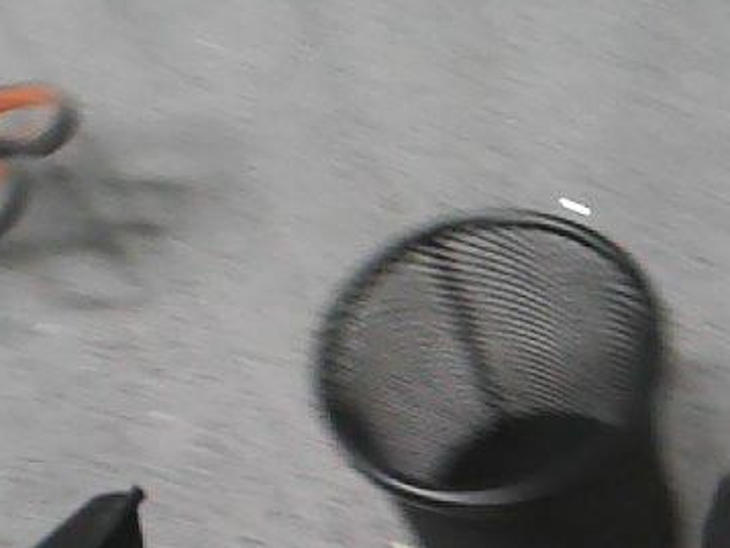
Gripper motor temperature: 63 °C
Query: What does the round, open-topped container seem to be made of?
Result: It seems to be made of metal mesh.
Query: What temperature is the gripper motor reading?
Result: The gripper motor temperature reads 63 °C.
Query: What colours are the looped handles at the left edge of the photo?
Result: Orange and dark grey
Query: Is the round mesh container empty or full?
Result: It looks empty
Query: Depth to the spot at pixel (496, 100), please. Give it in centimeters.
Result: 45.3
